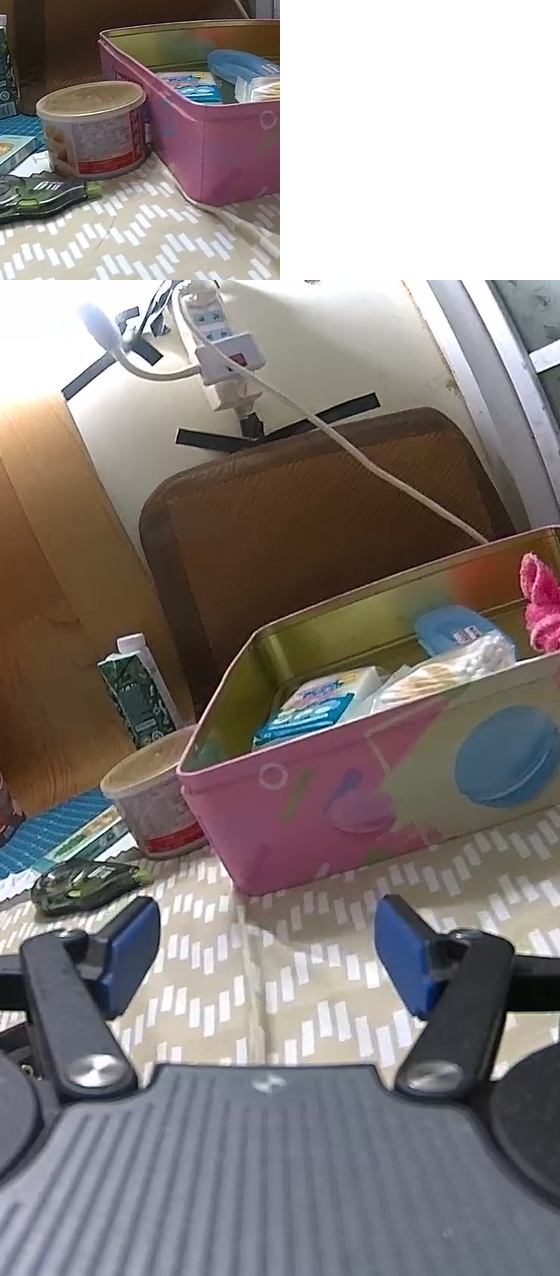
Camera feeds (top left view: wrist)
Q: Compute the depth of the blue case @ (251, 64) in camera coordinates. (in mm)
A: 447
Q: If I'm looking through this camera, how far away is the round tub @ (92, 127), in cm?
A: 27.8
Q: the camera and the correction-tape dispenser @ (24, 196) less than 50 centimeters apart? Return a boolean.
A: true
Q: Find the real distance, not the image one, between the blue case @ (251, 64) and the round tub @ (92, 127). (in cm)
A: 24.9
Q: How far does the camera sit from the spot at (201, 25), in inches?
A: 20.5
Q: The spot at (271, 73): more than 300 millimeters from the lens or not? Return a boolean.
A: true
